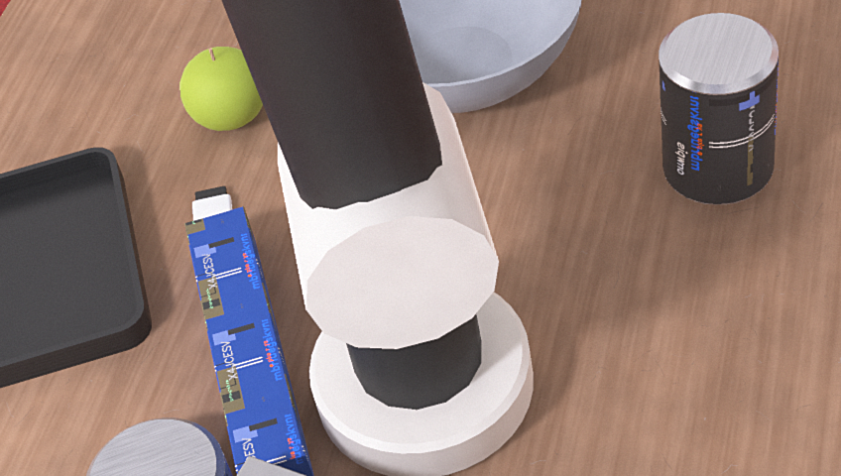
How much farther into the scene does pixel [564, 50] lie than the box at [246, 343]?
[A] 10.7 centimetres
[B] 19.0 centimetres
B

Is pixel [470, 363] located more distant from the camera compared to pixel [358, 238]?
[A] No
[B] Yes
B

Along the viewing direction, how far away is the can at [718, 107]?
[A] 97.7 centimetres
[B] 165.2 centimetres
A

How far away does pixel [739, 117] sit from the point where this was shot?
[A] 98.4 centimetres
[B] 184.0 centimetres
A

